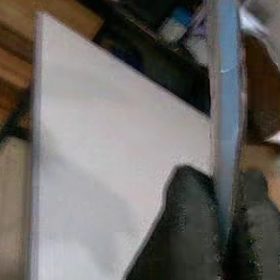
Q: Is the separation between the thin flat sheet at column 224, row 69 and the camera under 20 cm?
A) No
B) Yes
A: B)
Q: Looking at this photo, what's the depth of the point at column 235, row 92?
A) 4.6 cm
B) 8.6 cm
A: B)
Q: distance camera the point at column 273, row 244
A) 3.7 cm
B) 11.3 cm
C) 6.4 cm
D) 2.1 cm
A: C)
Q: The point at column 29, row 239 is how far from the camera?
A) 28.0 cm
B) 129.5 cm
C) 60.2 cm
A: A)
Q: Which is nearest the camera out of the point at column 57, row 148 and the point at column 224, row 117?
A) the point at column 57, row 148
B) the point at column 224, row 117
A: B)
Q: Determine whether the point at column 60, row 278 is located at a distance greater than 10 cm from the camera.
A) Yes
B) No
A: A)
Q: depth of the point at column 220, row 250
A) 14.1 cm
B) 3.4 cm
C) 6.9 cm
A: C)
